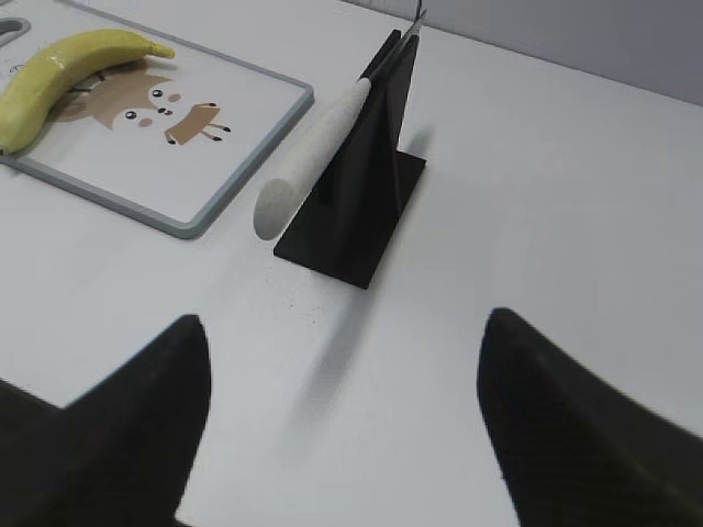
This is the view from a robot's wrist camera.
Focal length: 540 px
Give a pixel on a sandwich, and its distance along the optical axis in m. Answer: No sandwich visible.
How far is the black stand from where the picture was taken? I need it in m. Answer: 0.396
